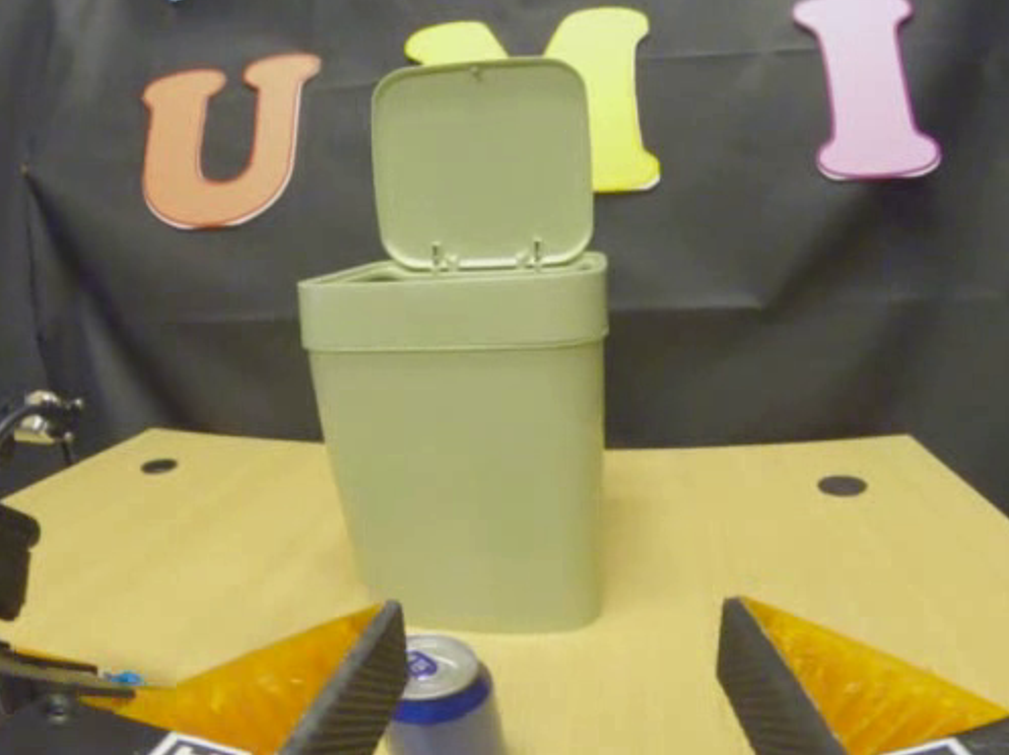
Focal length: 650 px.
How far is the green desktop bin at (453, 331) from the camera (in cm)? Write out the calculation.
Physical size: about 19.1 cm
Opposite edges: (305, 346), (601, 346)
Size in pixels = 601 - 305 = 296 px
Distance = focal length * physical size / size in pixels = 650 * 19.1 / 296 = 41.9 cm
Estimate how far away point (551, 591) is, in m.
0.436
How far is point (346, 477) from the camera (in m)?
0.424
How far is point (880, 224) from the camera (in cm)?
75.4
